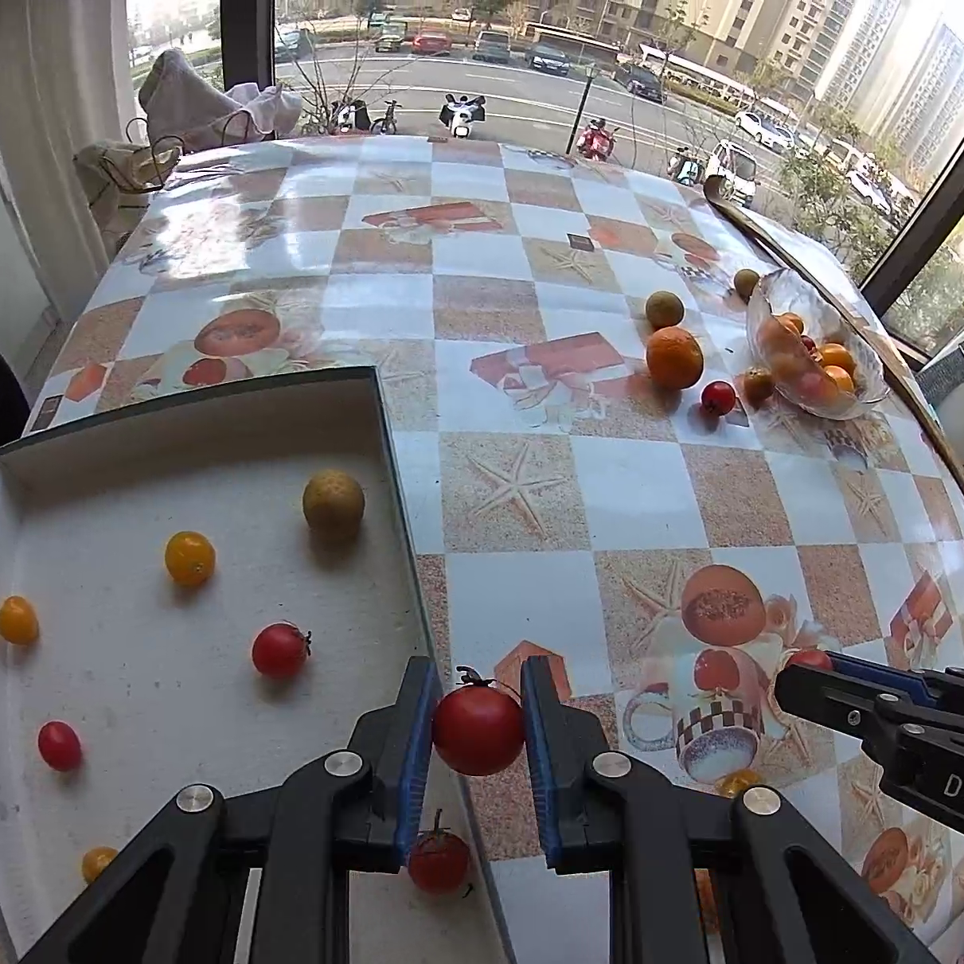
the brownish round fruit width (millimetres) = 24
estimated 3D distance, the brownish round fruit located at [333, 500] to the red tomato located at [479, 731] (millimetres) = 110
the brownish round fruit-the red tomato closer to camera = red tomato
